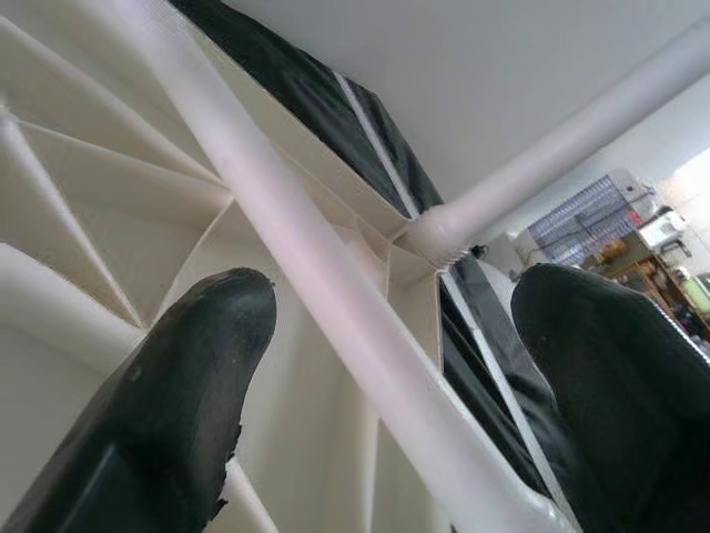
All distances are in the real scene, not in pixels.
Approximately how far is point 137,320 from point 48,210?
5.3 cm

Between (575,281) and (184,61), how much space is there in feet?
0.77

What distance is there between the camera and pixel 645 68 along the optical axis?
0.31 meters

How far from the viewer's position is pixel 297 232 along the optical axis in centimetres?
22.5

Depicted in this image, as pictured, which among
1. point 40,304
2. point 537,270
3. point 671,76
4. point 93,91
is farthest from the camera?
point 671,76

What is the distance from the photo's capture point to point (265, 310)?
3.79 inches

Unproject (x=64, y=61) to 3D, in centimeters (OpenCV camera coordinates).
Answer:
(-13.7, -9.4, 20.8)

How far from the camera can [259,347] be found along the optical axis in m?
0.10

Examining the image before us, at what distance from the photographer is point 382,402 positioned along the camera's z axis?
213mm

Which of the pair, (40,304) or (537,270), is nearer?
(537,270)

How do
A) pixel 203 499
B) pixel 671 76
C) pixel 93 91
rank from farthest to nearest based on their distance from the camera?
pixel 671 76 → pixel 93 91 → pixel 203 499

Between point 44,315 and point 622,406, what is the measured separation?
163 millimetres

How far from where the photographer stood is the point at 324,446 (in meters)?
0.22

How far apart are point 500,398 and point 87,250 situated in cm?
39.1

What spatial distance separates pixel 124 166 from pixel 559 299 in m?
0.19

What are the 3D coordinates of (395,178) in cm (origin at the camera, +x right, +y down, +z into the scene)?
(4.6, -10.7, 56.6)

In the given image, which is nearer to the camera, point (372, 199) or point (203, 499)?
point (203, 499)

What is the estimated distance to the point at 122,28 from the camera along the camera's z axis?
24.4 cm

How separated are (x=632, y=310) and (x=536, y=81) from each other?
871mm

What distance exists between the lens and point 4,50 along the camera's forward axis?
190 millimetres

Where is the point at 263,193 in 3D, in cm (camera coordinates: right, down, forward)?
(-4.8, -3.5, 22.7)

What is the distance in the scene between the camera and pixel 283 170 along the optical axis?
0.787 feet

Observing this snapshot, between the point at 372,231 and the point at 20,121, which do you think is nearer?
the point at 20,121
